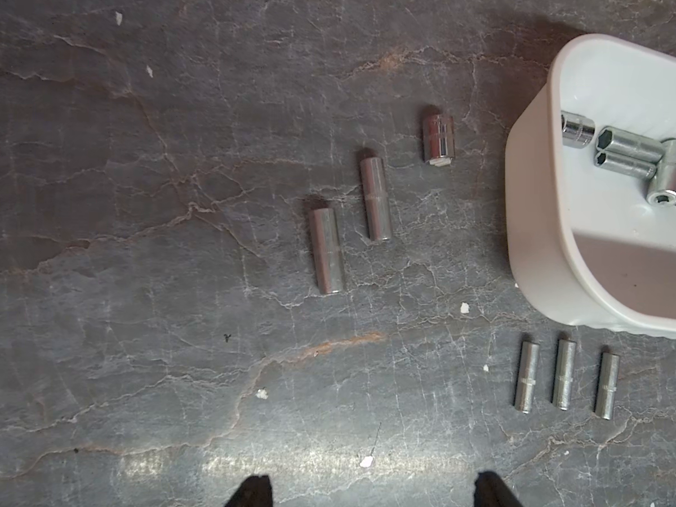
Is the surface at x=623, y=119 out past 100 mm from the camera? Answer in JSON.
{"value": true}
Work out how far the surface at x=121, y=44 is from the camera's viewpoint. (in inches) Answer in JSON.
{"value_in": 8.9}
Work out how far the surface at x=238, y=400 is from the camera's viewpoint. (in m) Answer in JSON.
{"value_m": 0.226}
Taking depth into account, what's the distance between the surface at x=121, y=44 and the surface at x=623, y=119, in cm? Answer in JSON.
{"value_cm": 33.4}
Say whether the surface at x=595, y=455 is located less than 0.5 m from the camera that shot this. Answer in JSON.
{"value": true}
